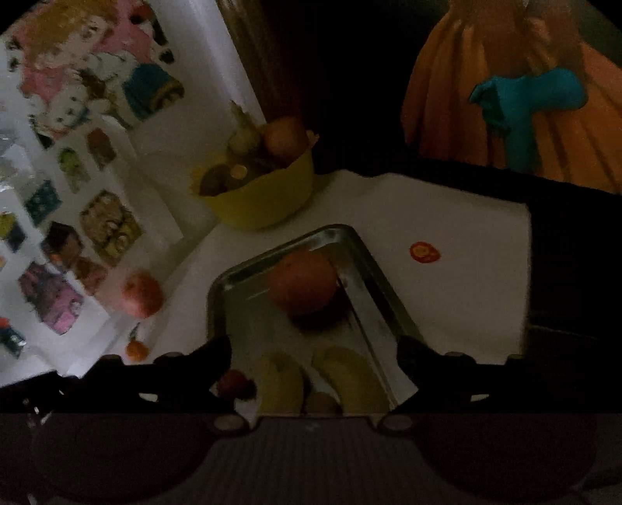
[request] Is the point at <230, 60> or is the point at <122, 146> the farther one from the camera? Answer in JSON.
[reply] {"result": "point at <230, 60>"}
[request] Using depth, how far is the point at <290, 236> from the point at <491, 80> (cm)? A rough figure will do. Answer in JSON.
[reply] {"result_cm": 48}
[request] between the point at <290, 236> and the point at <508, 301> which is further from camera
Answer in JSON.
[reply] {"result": "point at <290, 236>"}
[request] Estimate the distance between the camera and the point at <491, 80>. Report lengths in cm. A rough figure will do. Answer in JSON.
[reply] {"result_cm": 38}
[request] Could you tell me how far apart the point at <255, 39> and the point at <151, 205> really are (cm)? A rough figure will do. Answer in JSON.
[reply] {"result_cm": 31}
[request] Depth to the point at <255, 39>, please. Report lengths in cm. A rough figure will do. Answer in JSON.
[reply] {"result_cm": 34}
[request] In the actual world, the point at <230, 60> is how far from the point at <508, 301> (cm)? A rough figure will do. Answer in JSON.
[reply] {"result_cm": 56}
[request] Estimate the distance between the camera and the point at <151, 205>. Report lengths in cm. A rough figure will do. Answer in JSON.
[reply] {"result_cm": 39}
